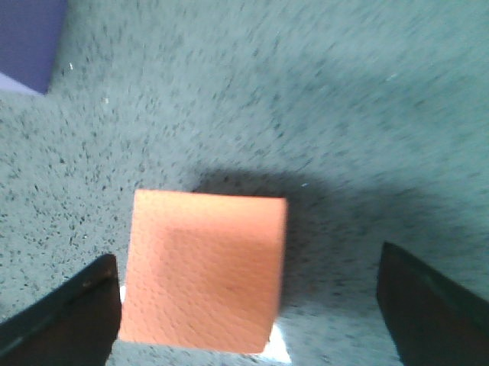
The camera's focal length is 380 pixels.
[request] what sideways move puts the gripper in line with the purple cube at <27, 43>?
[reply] Approximately 11.7 cm left.
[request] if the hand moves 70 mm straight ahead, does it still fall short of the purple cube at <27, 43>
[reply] Yep.
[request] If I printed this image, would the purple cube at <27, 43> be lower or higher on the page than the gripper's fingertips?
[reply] The purple cube at <27, 43> is higher in the image.
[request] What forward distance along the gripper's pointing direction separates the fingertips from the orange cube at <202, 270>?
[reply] Estimated 2.3 cm.
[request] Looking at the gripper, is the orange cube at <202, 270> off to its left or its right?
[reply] Left, no doubt.
